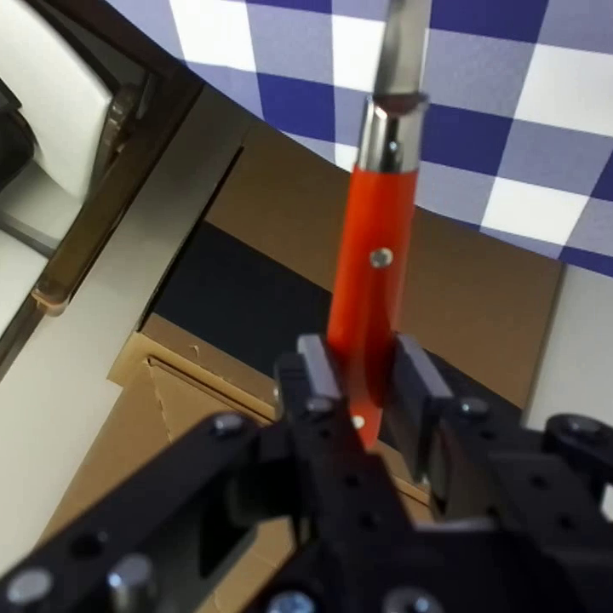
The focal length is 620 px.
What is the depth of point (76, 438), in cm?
97.5
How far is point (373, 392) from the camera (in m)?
0.160
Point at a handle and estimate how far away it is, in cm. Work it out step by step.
Position in the image: (371, 269)
Edges: (332, 300), (398, 310)
Span in the image = √((398 − 332)² + (310 − 300)²) = 67 px
Actual span ≈ 1.6 cm
Distance from the camera = focal length × actual span / span in the image = 620 × 1.6 / 67 = 14.8 cm
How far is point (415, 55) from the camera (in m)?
0.123
